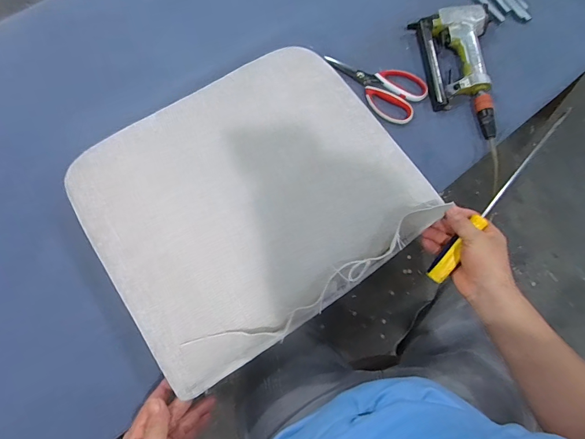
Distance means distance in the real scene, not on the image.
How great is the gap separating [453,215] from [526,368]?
0.679 feet

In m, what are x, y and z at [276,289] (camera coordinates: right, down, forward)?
(-0.019, 0.089, 0.447)

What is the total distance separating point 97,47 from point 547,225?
1440mm

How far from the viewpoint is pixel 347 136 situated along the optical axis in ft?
1.656

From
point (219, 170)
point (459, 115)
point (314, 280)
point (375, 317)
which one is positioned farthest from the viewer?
point (375, 317)

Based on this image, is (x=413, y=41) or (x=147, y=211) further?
(x=413, y=41)

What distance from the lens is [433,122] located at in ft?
1.903

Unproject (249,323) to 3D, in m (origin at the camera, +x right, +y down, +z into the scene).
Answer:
(-0.052, 0.128, 0.437)

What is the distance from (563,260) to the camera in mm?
1182

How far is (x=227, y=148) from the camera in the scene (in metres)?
0.504

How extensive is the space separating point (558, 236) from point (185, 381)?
1.359m

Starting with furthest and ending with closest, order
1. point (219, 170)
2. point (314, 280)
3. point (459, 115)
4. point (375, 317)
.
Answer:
point (375, 317), point (459, 115), point (219, 170), point (314, 280)

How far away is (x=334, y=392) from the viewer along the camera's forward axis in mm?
492

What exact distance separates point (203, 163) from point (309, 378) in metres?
0.348

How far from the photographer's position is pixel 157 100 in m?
0.629

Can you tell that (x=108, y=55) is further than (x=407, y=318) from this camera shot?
No

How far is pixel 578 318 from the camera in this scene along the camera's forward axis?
115.6 cm

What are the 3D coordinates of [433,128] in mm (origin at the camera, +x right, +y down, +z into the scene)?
(238, -154, 580)

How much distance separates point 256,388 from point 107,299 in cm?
25.3

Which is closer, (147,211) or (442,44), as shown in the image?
(147,211)

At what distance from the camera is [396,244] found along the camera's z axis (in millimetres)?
450

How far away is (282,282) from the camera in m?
0.449

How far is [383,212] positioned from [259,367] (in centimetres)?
31.5
